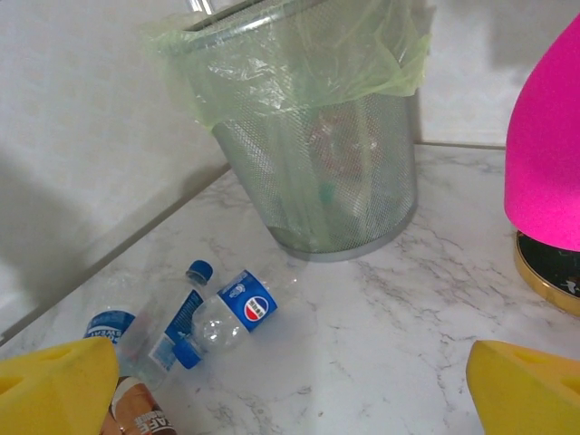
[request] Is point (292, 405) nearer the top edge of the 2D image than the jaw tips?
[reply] No.
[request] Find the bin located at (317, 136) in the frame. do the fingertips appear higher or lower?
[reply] The fingertips are lower in the frame.
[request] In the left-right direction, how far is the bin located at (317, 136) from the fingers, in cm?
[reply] About 2.2 cm right.
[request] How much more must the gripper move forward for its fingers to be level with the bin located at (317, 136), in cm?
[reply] About 26.5 cm.
